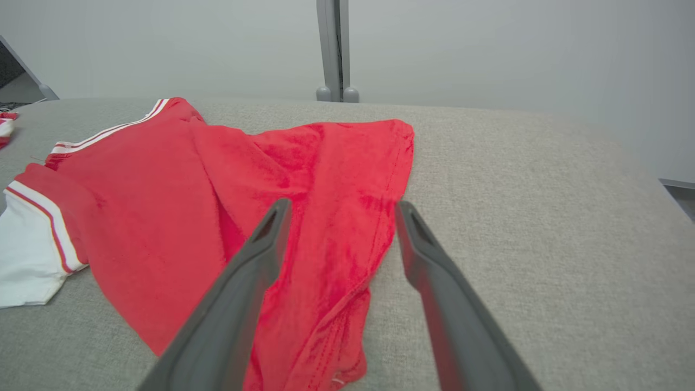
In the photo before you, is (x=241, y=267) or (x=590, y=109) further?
(x=590, y=109)

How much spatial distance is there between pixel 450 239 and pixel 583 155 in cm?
21.2

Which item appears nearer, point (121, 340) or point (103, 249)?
point (121, 340)

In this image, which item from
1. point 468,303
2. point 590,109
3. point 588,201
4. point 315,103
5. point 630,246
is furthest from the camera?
point 590,109

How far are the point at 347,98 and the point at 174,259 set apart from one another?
551mm

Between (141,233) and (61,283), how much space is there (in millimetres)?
72

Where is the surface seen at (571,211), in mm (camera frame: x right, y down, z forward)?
(207, 18, 235)

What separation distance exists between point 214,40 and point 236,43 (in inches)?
2.21

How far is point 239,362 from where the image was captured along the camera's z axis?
62mm

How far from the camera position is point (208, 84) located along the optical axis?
70.7 cm

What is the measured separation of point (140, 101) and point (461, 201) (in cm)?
50.7

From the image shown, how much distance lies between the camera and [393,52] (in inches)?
22.31

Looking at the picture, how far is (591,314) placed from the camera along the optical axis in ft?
0.576

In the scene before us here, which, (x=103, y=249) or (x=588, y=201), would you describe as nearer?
(x=103, y=249)

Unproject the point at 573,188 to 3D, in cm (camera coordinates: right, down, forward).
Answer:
(22.6, -0.4, 25.4)

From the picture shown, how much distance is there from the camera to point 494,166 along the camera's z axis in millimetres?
277

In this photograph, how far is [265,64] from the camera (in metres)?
0.638

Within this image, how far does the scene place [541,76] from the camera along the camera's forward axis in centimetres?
54.1

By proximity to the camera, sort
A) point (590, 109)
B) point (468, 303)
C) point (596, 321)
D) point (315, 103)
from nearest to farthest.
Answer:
point (468, 303) → point (596, 321) → point (315, 103) → point (590, 109)

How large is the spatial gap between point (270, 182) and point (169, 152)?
0.108 meters

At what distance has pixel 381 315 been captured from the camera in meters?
0.181

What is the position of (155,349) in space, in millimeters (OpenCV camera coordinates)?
(-125, 105, 170)

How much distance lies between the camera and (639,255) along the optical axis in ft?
0.668
